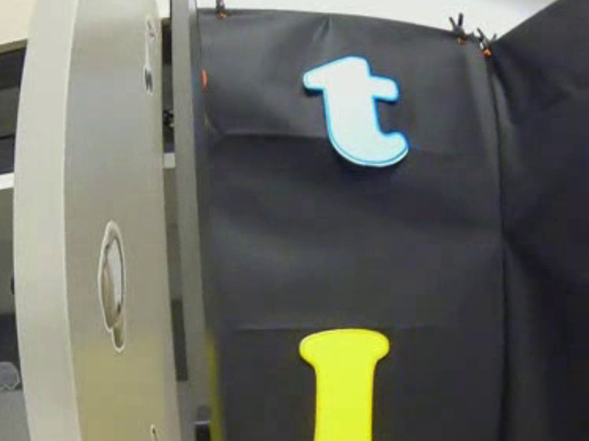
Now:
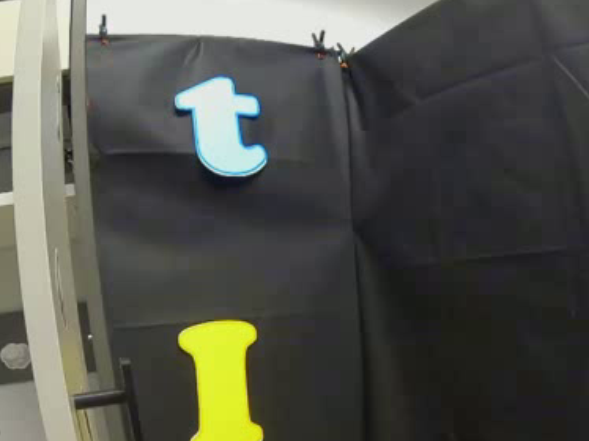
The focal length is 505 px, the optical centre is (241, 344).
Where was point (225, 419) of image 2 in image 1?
[344, 440]
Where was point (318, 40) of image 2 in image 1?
[457, 24]
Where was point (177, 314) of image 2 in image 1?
[299, 318]
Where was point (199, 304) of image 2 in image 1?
[325, 309]
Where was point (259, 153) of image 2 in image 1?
[398, 142]
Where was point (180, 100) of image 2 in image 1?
[309, 78]
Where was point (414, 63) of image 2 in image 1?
[566, 50]
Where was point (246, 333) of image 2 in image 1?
[376, 344]
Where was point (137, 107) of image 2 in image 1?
[261, 85]
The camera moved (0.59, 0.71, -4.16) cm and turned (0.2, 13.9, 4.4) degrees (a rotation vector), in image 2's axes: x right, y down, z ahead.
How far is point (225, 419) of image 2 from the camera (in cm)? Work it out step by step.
In image 1: (344, 440)
Lens distortion: too large to triangulate
Estimated depth ≈ 36.5 cm
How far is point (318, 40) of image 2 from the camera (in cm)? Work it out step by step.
In image 1: (457, 24)
Lens distortion: too large to triangulate
Estimated depth ≈ 39.8 cm
